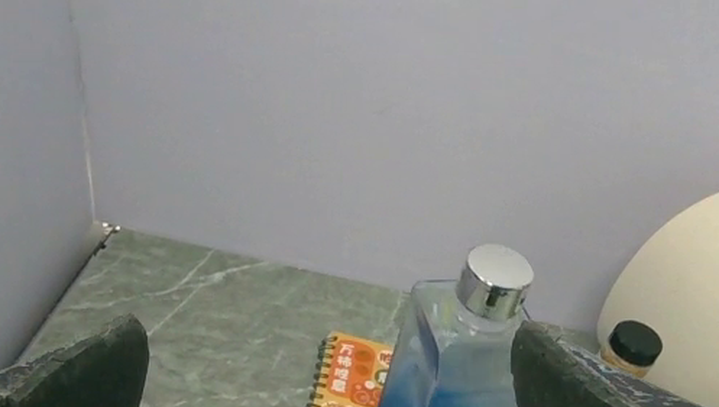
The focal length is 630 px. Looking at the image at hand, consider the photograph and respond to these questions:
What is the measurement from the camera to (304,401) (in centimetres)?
58.5

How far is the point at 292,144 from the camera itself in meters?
0.66

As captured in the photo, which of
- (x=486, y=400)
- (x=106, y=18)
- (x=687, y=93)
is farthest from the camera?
(x=106, y=18)

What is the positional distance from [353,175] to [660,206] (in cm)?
31.2

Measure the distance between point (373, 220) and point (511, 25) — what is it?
0.25m

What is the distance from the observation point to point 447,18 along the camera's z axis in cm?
56.4

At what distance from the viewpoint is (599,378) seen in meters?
0.10

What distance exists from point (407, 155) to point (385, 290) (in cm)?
17.3

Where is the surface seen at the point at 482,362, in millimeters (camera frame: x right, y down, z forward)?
(61, 79, 306)

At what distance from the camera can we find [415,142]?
63.4cm

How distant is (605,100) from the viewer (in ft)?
1.90

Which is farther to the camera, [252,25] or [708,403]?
[252,25]

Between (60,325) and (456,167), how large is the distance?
1.408 ft

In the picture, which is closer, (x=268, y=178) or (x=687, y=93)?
(x=687, y=93)

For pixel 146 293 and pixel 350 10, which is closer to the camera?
pixel 350 10

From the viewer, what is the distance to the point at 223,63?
24.41 inches

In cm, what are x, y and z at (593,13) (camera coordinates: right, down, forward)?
(19.8, -15.9, 54.3)

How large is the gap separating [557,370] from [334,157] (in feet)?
1.80

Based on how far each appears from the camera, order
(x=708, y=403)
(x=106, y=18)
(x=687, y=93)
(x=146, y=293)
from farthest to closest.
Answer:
(x=146, y=293) → (x=106, y=18) → (x=687, y=93) → (x=708, y=403)

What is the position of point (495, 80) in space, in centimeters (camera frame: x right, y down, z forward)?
(12.5, -11.2, 58.6)

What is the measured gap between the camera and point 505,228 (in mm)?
670

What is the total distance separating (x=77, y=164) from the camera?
26.95 inches

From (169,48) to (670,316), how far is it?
0.52 metres
